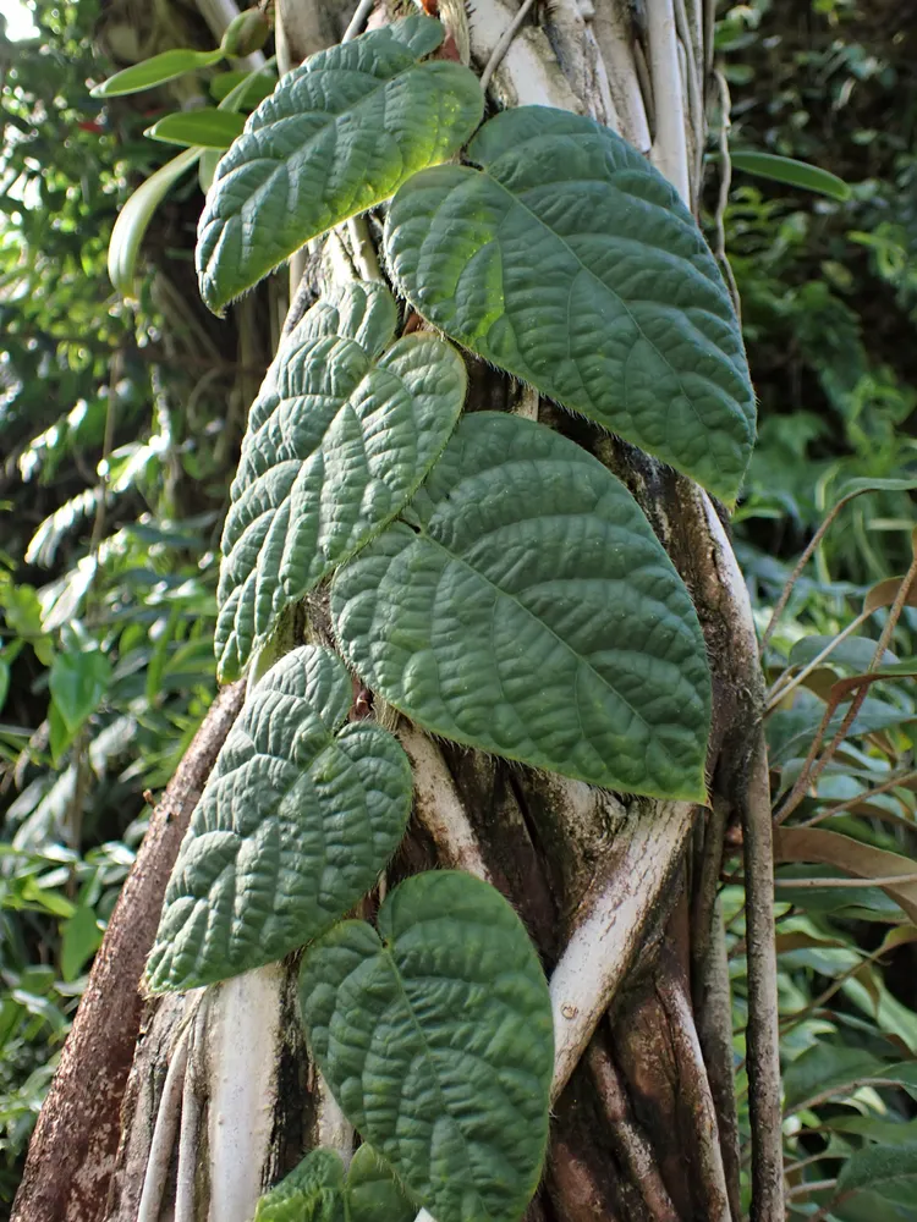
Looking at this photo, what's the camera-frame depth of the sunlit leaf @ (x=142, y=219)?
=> About 16.8 inches.
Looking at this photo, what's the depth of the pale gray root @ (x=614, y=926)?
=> About 11.5 inches.
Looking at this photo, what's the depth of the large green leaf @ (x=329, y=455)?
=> About 11.9 inches.
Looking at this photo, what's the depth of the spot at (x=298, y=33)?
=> About 14.4 inches.
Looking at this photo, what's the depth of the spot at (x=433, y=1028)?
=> About 10.8 inches.
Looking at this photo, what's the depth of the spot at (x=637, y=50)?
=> About 13.7 inches.
